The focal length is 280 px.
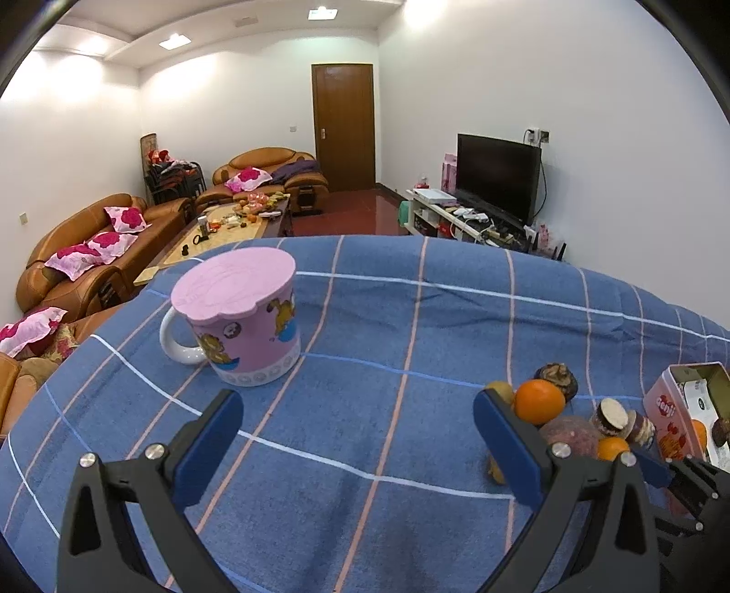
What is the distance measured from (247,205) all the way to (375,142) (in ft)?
9.481

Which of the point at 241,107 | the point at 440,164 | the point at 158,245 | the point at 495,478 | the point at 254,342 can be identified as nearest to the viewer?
the point at 495,478

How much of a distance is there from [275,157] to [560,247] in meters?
3.387

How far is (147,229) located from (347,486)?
2.966 meters

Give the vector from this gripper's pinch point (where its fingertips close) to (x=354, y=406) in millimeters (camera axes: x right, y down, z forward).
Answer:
(-1, 33, 63)

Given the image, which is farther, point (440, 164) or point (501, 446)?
point (440, 164)

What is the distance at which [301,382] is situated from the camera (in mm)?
215

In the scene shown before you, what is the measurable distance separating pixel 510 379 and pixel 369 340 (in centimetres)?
12.8

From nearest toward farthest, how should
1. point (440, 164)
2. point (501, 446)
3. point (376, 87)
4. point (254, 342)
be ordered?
1. point (501, 446)
2. point (254, 342)
3. point (440, 164)
4. point (376, 87)

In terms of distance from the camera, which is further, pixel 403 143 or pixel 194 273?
pixel 403 143

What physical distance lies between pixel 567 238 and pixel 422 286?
1388 millimetres

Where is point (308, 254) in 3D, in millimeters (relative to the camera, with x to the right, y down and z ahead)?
(-54, -64, 305)

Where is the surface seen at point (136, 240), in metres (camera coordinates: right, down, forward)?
(-1.951, -0.631, 1.845)

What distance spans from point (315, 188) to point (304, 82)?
1876 millimetres

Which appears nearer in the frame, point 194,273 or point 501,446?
point 501,446

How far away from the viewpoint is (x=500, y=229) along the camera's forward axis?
133.2cm

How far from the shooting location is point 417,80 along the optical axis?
2169mm

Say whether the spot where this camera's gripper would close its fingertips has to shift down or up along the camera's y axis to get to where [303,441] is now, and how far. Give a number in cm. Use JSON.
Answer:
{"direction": "down", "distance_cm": 5.1}

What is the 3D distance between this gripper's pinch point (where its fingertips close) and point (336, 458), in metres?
0.065

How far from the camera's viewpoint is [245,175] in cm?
284.9

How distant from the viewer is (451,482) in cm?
14.1

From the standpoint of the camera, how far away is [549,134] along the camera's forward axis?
1.016 metres

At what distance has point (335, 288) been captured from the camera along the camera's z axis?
0.919 ft

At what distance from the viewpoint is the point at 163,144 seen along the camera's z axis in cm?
278.8

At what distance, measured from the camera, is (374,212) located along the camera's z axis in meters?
3.189

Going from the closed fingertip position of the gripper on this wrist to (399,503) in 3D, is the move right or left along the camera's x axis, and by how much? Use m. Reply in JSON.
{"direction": "right", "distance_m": 0.025}

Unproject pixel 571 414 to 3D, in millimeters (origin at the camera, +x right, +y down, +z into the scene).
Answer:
(176, 84, 167)
